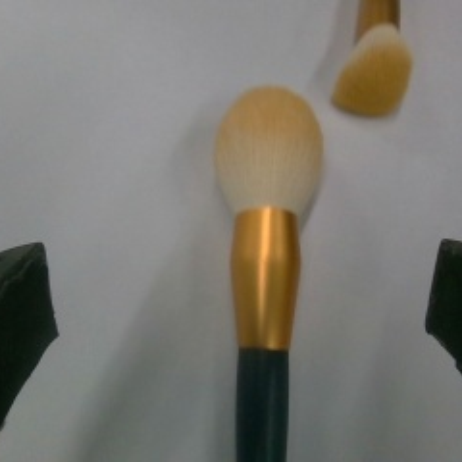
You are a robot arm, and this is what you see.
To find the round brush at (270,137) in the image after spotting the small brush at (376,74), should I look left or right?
left
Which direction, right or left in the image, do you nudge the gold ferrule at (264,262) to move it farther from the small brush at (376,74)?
left
